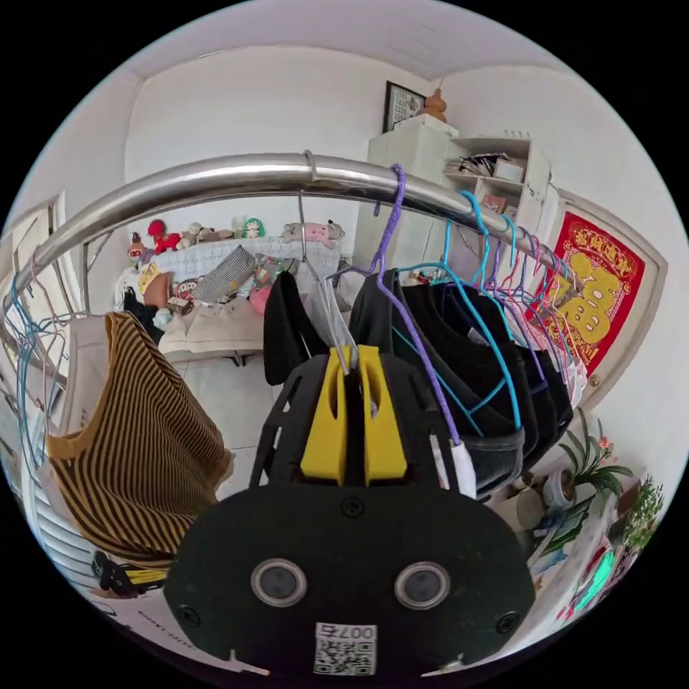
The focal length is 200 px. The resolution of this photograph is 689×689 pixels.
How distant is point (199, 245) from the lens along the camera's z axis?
1.232 meters

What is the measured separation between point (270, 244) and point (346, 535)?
6.054 ft

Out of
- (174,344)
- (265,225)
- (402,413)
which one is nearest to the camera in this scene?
(402,413)

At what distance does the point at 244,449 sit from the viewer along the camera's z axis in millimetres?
1040

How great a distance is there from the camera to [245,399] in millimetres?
1276

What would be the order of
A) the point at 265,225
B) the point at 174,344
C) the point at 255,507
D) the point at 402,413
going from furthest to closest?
the point at 265,225 > the point at 174,344 > the point at 402,413 > the point at 255,507

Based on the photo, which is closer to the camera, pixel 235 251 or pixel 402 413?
pixel 402 413

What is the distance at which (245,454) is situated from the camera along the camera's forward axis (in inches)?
40.12

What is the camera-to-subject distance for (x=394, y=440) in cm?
6.7

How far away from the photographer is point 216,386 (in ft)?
4.242

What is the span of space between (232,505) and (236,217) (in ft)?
6.425

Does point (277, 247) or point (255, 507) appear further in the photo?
point (277, 247)

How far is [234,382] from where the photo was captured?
52.87 inches

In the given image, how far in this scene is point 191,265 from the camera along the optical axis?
1.282m

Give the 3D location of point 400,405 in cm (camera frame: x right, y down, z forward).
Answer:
(2.2, 2.2, 7.9)

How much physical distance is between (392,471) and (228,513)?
0.051 metres

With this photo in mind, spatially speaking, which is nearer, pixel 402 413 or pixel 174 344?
pixel 402 413

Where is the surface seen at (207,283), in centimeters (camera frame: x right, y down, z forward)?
(-108.4, -54.3, 129.9)

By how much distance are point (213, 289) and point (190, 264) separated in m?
0.348

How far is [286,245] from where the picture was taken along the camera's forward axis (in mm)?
1530

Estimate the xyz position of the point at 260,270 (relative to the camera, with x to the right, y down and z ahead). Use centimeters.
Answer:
(-69.8, -67.0, 147.3)

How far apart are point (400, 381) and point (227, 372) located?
1612mm

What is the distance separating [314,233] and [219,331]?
114.9 cm
